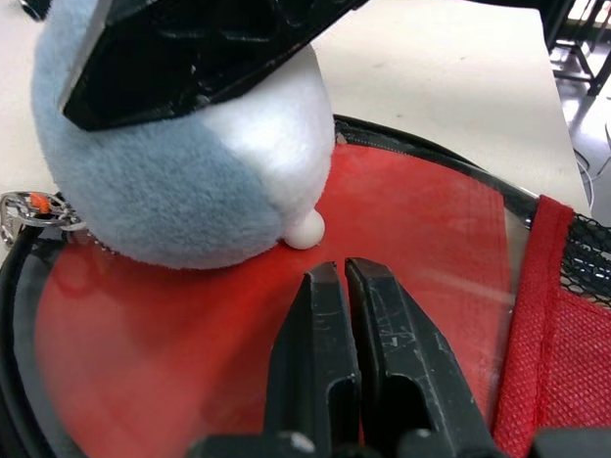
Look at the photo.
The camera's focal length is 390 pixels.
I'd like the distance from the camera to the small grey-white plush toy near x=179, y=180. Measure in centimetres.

The camera is separated from the small grey-white plush toy near x=179, y=180 by 7.6 cm.

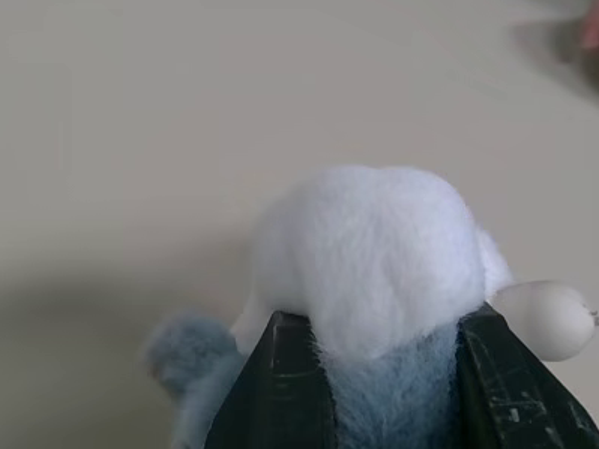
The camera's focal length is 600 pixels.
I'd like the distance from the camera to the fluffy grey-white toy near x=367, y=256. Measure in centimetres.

The camera is separated from the fluffy grey-white toy near x=367, y=256 by 7.8 cm.

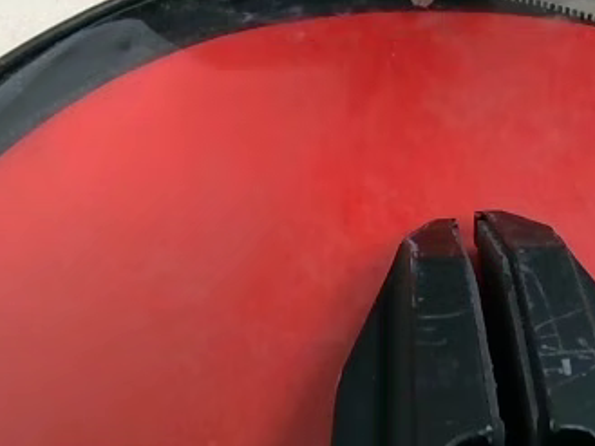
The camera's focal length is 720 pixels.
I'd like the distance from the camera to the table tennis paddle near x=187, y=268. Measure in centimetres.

The camera is separated from the table tennis paddle near x=187, y=268 by 11.4 cm.

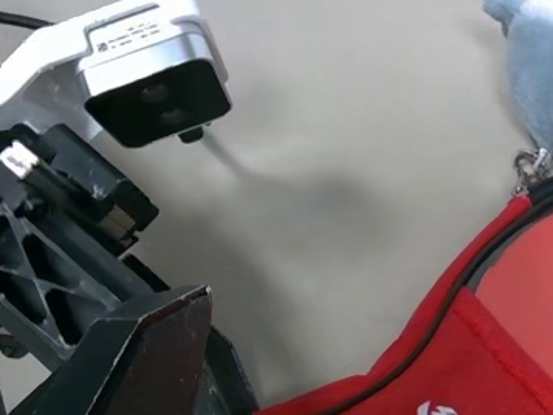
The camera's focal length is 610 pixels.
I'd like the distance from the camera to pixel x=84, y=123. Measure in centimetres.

The camera is separated from pixel x=84, y=123 by 19.2 cm.

